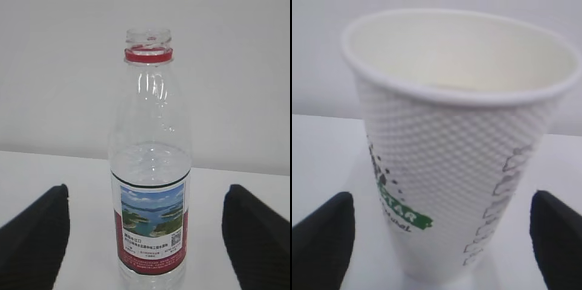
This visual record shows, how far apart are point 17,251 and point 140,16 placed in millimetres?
359

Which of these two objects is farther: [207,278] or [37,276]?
[207,278]

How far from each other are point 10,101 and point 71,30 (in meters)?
0.16

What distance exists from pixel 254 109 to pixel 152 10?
0.627 feet

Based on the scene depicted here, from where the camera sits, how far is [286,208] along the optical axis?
36.7 centimetres

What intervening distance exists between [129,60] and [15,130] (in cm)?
38.4

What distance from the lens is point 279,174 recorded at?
45.8 centimetres

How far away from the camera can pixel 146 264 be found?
244mm

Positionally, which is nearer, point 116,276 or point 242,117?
point 116,276

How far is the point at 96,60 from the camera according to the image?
16.47 inches

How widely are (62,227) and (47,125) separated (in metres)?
0.41

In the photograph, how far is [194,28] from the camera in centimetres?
37.4

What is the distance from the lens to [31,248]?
8.3cm

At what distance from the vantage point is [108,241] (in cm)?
32.8

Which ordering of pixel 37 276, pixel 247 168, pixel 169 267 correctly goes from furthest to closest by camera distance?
pixel 247 168
pixel 169 267
pixel 37 276

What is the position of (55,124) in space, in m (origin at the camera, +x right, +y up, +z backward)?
(-0.145, 0.033, -0.485)

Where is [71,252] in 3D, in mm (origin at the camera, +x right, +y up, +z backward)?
(-76, -112, -315)

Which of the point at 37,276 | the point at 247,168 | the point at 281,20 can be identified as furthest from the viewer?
the point at 247,168

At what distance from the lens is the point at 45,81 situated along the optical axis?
0.45m

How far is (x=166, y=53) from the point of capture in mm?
182

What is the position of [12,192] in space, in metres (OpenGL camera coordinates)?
(-0.179, -0.064, -0.408)

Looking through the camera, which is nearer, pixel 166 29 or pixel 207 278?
pixel 207 278

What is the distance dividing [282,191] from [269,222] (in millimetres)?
345
